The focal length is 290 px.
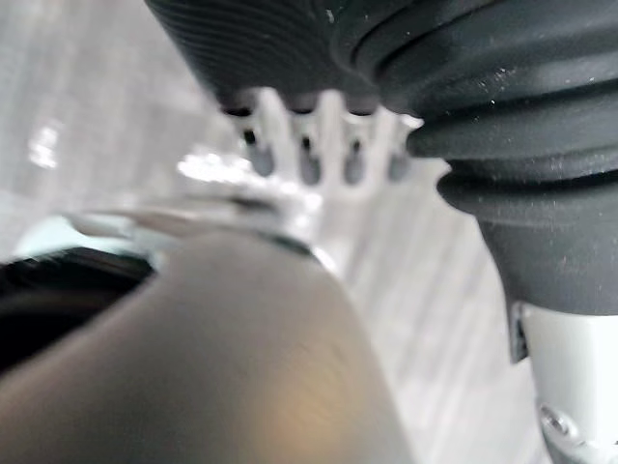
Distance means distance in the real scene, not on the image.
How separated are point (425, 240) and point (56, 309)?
1.936 feet

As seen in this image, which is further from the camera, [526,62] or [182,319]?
[182,319]

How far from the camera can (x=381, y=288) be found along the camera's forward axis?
1.979ft

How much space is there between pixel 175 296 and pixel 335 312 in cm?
5.3

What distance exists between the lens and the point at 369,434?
8.4 cm

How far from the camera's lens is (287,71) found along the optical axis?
0.083m

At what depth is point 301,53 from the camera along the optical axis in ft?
0.244

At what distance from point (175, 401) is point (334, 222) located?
509mm

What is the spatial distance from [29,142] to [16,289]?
58.7 centimetres

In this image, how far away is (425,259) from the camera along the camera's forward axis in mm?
601

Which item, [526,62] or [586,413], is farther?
[586,413]

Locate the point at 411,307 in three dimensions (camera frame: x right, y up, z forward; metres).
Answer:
(0.199, -0.144, 0.618)

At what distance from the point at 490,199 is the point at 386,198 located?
0.521 m

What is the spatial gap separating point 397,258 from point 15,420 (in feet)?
1.898

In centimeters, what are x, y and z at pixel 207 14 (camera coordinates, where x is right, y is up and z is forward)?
(-2.6, 5.3, 6.8)

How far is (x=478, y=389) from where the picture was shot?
2.243 feet

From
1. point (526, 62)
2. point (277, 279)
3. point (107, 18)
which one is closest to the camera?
point (526, 62)

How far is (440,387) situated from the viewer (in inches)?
26.41

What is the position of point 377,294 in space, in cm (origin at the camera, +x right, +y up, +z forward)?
(12.4, -11.4, 61.1)

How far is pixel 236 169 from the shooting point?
53.4cm

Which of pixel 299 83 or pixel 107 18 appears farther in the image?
pixel 107 18

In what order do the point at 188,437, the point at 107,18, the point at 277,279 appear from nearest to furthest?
the point at 188,437
the point at 277,279
the point at 107,18

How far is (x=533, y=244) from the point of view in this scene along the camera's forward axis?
2.50 inches
